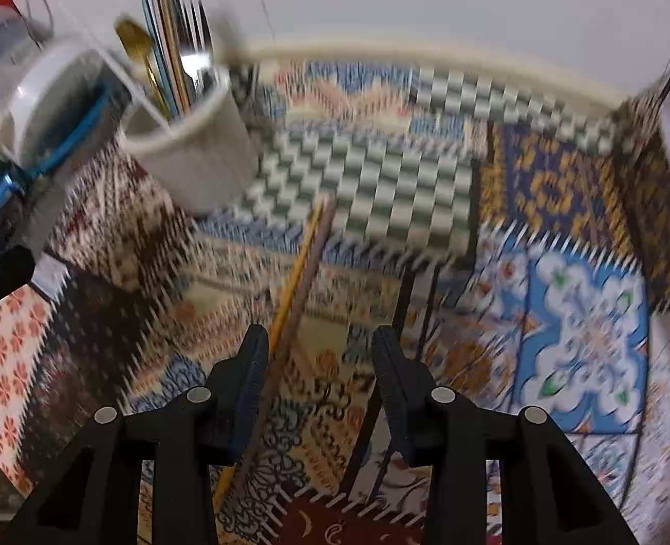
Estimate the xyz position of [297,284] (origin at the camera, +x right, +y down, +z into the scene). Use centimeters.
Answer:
(-2.5, 0.8, 21.3)

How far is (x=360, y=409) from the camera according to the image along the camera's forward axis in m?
0.178

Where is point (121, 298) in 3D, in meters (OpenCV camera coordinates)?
(-0.182, 0.024, 0.227)

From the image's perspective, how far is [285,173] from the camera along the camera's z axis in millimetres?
253

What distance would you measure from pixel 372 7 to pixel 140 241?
31.1 cm

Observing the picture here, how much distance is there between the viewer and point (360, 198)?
23.4 cm

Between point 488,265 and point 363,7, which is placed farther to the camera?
point 363,7

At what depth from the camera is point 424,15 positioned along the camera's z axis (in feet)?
0.708

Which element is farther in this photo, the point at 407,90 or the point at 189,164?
the point at 407,90

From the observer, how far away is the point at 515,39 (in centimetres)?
20.5

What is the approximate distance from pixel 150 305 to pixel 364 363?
0.556ft

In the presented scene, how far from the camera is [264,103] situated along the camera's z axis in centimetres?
29.7

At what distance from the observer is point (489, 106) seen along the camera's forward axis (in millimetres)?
250

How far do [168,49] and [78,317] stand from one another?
250mm

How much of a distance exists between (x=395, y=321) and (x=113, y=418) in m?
0.165

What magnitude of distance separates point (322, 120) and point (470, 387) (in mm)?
252

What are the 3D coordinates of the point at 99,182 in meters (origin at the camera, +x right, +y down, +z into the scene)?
(-0.283, -0.106, 0.294)

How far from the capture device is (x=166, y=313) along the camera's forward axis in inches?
8.51

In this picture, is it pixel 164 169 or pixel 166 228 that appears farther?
pixel 166 228

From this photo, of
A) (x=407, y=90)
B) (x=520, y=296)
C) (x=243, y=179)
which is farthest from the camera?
(x=407, y=90)

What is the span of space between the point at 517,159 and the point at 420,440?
257mm

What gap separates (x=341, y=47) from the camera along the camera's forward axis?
26.5 cm

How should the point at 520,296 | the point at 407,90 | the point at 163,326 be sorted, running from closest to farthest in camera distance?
the point at 520,296, the point at 163,326, the point at 407,90
